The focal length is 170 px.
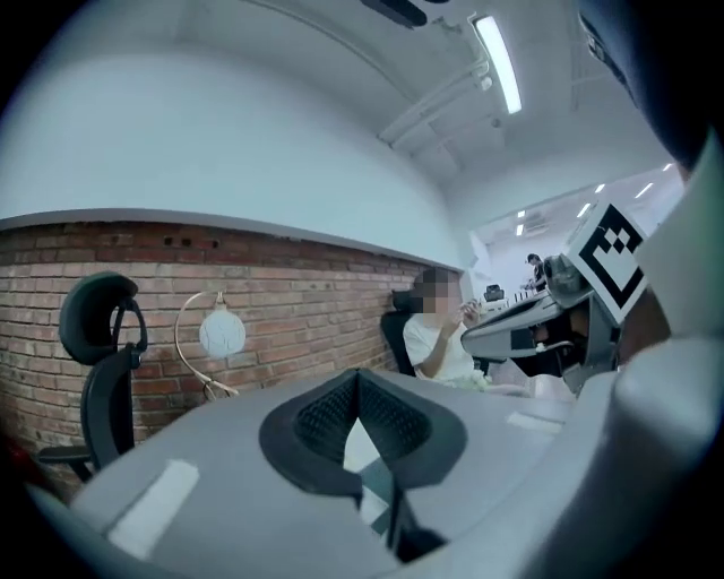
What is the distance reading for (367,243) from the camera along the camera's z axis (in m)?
1.003

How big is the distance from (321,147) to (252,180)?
57.9cm

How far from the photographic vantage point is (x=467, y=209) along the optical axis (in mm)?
2484

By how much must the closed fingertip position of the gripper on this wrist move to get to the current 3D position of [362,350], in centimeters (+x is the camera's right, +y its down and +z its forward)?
(2.2, 32.4, 85.9)

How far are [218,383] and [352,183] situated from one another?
1.213 metres

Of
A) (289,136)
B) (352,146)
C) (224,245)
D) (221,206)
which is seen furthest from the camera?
(352,146)

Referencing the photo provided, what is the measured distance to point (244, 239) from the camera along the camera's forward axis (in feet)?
2.154

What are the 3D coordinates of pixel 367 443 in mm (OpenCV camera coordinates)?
(22, 356, 303)

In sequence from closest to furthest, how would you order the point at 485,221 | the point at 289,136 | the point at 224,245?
the point at 224,245, the point at 289,136, the point at 485,221

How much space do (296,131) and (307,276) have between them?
2.911 feet

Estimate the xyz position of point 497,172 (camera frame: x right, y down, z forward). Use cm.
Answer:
(231.3, -188.7, 203.8)

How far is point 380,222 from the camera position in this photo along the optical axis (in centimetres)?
113.6

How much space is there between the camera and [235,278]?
61.0 centimetres

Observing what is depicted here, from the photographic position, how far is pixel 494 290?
3.426 metres

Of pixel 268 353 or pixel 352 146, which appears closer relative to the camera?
pixel 268 353

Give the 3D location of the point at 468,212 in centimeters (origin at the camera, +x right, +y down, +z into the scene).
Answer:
(189.8, -126.6, 247.2)

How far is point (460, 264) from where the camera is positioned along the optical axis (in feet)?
8.080

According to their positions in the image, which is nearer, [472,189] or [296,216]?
[296,216]

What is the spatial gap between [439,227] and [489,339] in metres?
2.288

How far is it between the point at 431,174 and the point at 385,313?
2755mm

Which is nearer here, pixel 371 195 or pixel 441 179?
pixel 371 195

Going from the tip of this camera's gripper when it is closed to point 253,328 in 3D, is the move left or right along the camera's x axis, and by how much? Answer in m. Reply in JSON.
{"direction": "left", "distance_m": 0.427}

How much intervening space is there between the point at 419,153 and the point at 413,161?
0.177 metres

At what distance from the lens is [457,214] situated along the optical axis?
261.4cm

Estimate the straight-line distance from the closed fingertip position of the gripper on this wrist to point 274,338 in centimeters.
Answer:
68.3

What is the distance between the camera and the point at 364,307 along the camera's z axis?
1055 millimetres

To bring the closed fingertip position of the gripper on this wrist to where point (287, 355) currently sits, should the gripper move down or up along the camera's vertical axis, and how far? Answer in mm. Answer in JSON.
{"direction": "down", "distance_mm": 252}
